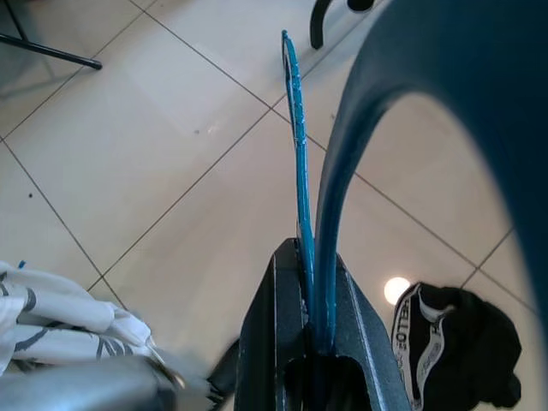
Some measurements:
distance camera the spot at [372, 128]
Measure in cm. Roughly 6.2 centimetres.
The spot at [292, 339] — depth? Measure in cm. Approximately 6.5 centimetres.
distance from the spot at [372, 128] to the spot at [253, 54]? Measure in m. The distance is about 0.948 metres.
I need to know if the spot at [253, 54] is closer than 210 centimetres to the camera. Yes.
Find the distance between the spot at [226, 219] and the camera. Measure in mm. It's about 802 millimetres away.
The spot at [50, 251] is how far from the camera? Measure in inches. 34.1 inches or so.
